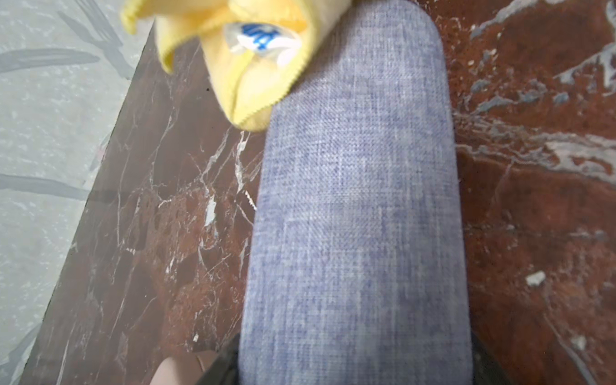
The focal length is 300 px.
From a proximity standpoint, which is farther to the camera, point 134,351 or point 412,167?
point 134,351

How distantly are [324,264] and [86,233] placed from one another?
0.529 metres

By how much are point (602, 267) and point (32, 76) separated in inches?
24.97

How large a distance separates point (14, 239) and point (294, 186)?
650 millimetres

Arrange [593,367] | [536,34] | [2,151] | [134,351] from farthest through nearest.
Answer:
[2,151] → [134,351] → [536,34] → [593,367]

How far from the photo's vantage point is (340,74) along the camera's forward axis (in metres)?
0.096

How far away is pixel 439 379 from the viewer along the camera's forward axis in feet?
0.236

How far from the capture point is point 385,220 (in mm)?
80

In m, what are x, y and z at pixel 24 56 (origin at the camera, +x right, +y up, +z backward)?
(-0.375, 0.174, -0.468)

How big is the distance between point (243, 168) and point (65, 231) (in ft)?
1.707

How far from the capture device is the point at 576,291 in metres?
0.075

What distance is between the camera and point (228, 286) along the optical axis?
20.4 centimetres

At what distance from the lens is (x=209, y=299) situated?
217 mm

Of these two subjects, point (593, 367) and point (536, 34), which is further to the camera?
point (536, 34)

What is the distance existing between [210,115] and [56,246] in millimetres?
485

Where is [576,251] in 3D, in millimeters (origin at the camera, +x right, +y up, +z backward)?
(75, -16, -76)

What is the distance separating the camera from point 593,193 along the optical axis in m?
0.074

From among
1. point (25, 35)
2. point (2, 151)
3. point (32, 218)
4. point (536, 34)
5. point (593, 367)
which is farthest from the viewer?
point (32, 218)

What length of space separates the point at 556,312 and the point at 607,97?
60mm

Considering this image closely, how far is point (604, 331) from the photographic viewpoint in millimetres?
69

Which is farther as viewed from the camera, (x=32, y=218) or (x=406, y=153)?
(x=32, y=218)

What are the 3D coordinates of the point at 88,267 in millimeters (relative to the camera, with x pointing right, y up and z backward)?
(-278, -89, -454)

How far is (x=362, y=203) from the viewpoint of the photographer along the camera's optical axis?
0.082 m
